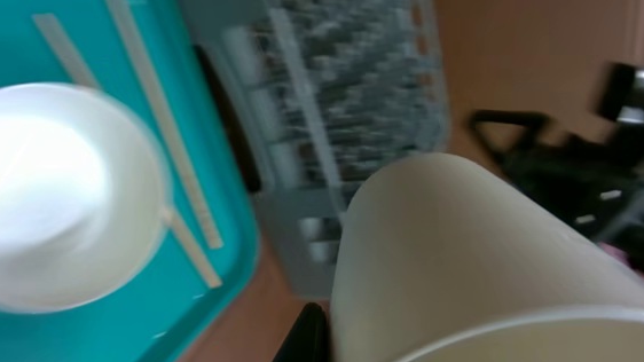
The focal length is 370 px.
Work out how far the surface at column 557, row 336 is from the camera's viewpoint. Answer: 9.8 cm.
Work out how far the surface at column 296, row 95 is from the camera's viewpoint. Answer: 31.7 cm.
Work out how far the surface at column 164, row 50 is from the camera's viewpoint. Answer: 30.7 cm.
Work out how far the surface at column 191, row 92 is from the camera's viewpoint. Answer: 32.6 cm.
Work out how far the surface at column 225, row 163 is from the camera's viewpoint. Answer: 35.0 cm.
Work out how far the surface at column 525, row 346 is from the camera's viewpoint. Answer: 10.3 cm.
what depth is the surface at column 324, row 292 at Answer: 42.8 cm.
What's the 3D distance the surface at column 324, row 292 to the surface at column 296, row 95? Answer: 23.1 cm.
